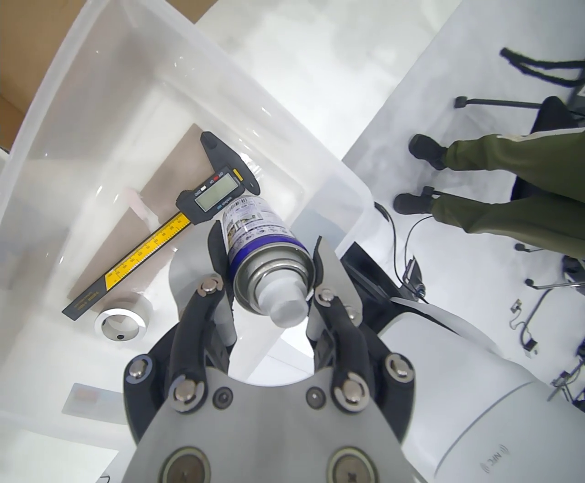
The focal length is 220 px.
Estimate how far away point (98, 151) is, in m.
0.181
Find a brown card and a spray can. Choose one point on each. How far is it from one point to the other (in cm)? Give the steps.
Brown card: at (137, 228), depth ≈ 20.9 cm
Spray can: at (248, 224), depth ≈ 12.8 cm
Difference in the image plane ≈ 11.8 cm
Depth difference = 20.9 - 12.8 = 8.1 cm
Total distance = sqrt(difference in the image plane^2 + depth difference^2) = sqrt(11.8^2 + 8.1^2) = 14.3 cm
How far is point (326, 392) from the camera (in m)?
0.061
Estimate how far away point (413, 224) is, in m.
1.218
